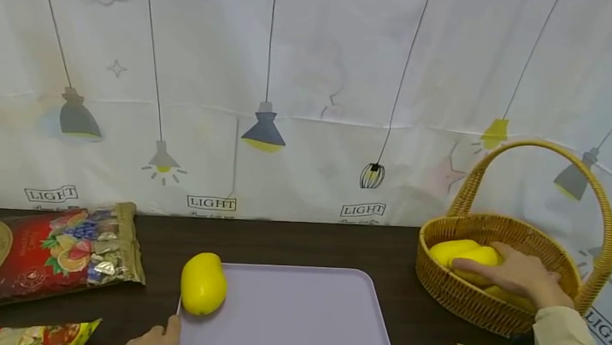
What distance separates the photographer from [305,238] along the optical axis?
2.871ft

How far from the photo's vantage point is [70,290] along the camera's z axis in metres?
0.604

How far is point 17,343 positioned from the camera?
19.48 inches

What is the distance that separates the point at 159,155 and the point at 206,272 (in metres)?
0.255

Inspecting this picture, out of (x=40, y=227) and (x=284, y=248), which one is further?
(x=284, y=248)

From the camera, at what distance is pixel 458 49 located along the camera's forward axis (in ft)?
2.056

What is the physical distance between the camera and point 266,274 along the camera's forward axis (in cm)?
67.9

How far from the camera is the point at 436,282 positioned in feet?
2.175

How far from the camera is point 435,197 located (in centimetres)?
80.7

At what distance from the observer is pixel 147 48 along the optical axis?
621mm

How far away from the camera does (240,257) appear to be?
0.812 m

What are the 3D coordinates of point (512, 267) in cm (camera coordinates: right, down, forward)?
(28.2, 14.5, 57.7)

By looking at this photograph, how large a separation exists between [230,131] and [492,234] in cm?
53.6

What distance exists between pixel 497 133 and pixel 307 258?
43.0 centimetres

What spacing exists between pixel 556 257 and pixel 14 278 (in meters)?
0.852

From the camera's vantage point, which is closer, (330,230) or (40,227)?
(40,227)

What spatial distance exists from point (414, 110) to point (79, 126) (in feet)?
1.803

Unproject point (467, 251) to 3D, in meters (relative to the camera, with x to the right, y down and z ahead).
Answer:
(0.257, 0.139, 0.672)

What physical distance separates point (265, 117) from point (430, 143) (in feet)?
0.935

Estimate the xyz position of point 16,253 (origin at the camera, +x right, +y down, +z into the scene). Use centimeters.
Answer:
(-44.5, 13.8, 62.9)
